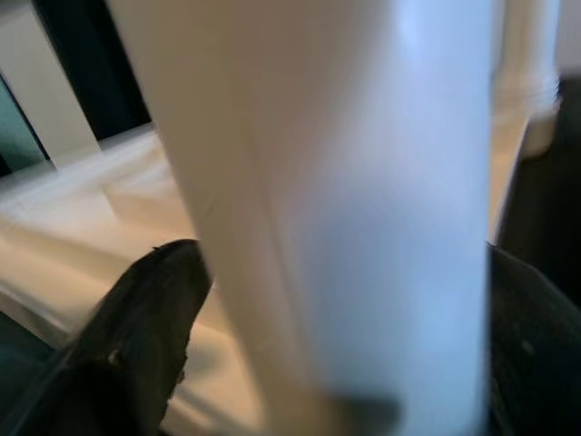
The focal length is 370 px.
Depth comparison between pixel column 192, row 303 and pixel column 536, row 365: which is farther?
pixel column 192, row 303
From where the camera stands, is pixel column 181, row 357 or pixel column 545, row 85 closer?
pixel column 181, row 357
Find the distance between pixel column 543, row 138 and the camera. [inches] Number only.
11.5
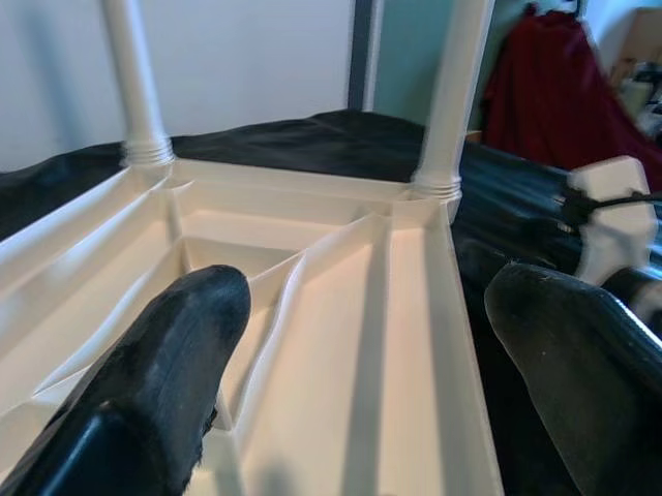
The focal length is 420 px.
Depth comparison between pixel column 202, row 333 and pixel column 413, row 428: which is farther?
pixel column 413, row 428
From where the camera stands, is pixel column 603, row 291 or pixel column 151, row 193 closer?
pixel column 603, row 291
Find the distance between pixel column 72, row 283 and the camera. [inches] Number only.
10.9
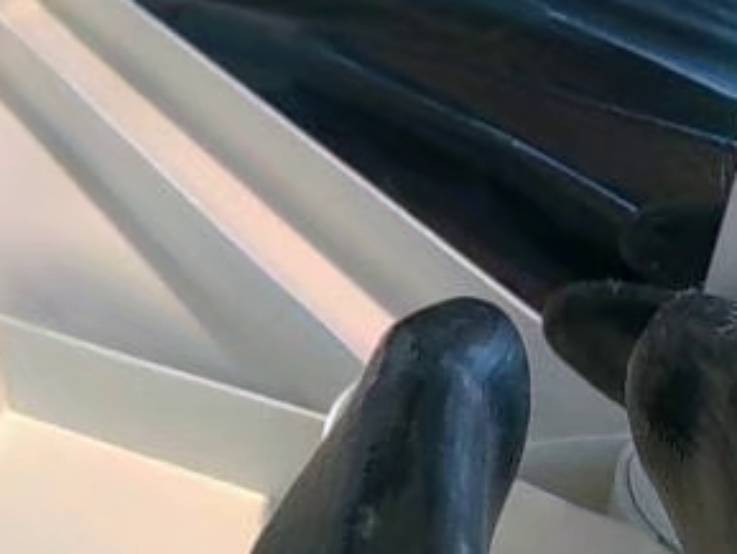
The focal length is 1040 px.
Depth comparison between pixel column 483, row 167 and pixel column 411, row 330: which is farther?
pixel column 483, row 167
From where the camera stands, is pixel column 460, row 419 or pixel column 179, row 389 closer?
pixel column 460, row 419
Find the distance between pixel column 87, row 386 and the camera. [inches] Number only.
9.6
